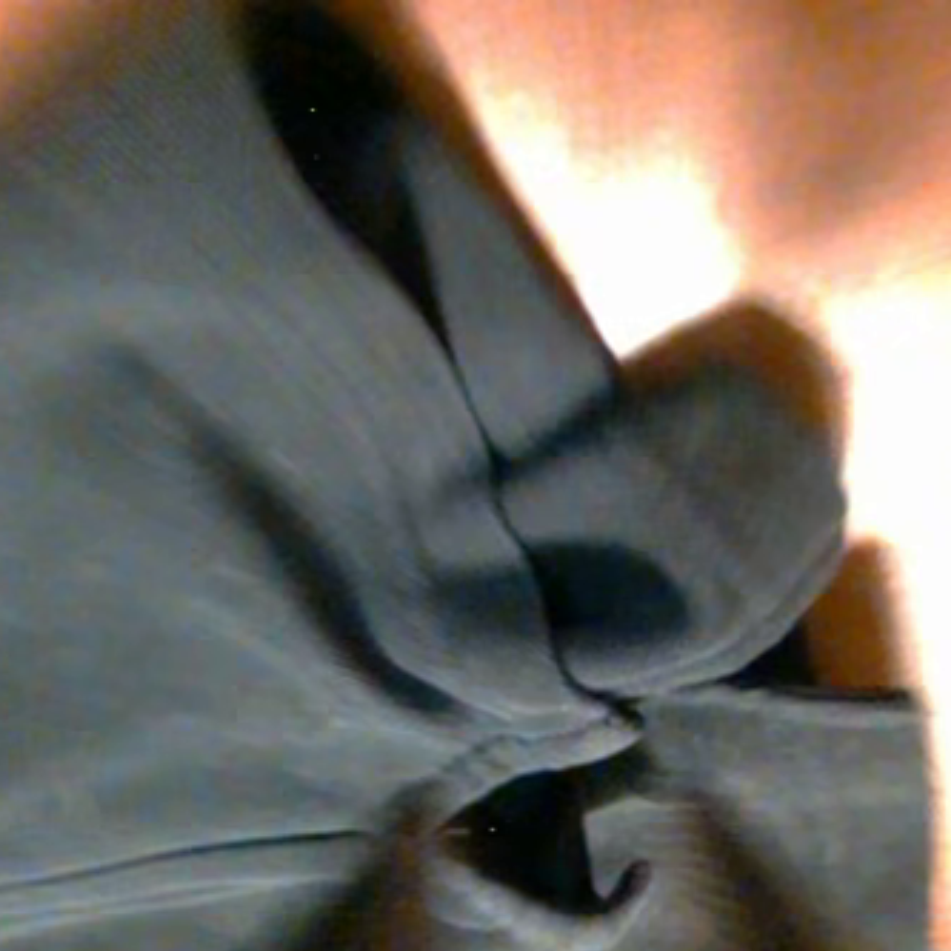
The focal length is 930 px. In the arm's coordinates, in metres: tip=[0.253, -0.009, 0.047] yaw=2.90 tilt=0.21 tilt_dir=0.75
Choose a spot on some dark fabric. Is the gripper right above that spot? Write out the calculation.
Dark fabric: pixel (187, 532)
Going straight down, the gripper lands at: (591, 541)
Offset right in the picture ≈ -0.065 m
Offset up in the picture ≈ -0.005 m
Picture right, in the arm's axes = (cos(yaw), sin(yaw)) = (cos(2.90), sin(2.90)) = (-0.971, 0.239)
Picture up, in the arm's axes = (-sin(yaw), cos(yaw)) = (-0.239, -0.971)
Move = offset right · picture right + offset up · picture up = -0.065 · (-0.971, 0.239) + (-0.005) · (-0.239, -0.971) = (0.064, -0.011) m
Target = tip + move = (0.253, -0.009) + (0.064, -0.011) = (0.317, -0.020) m
Distance to move = √(0.064² + (-0.011)²) = 0.065 m
Lined up (within 0.02 m)? 0.065 ≥ 0.02, so no
